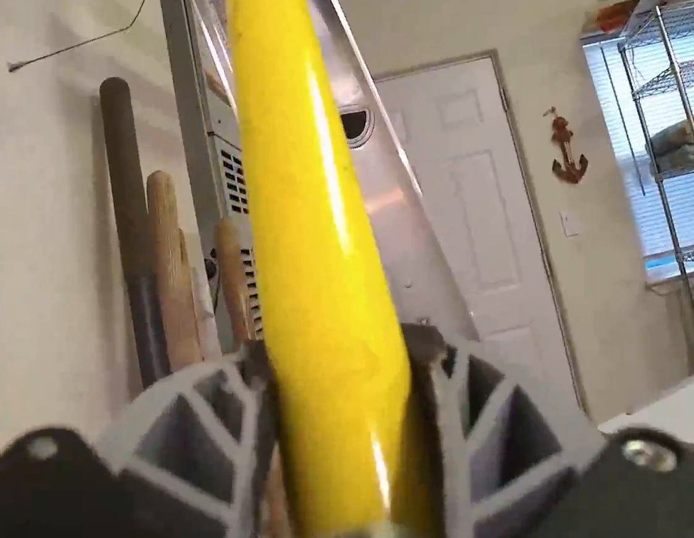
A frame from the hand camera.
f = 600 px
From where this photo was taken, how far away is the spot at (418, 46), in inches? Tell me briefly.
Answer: Measured from the camera, the spot at (418, 46) is 114.5 in away.
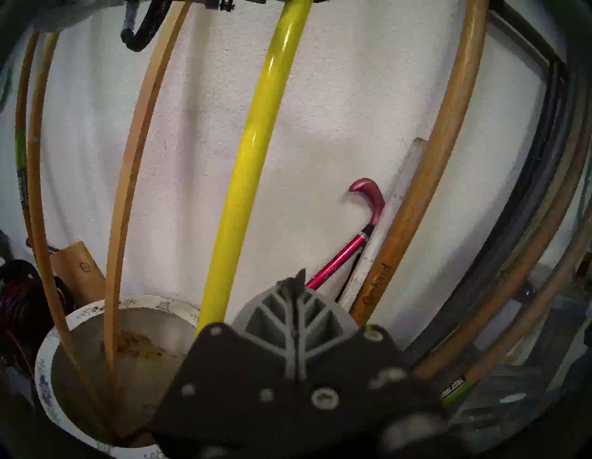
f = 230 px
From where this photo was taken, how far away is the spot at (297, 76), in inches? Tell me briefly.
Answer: Measured from the camera, the spot at (297, 76) is 12.6 in away.
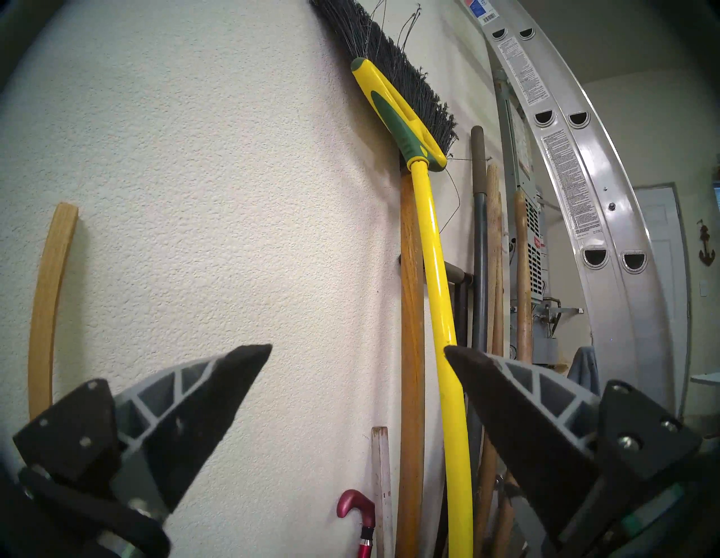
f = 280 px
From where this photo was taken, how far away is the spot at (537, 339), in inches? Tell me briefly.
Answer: Measured from the camera, the spot at (537, 339) is 63.5 in away.
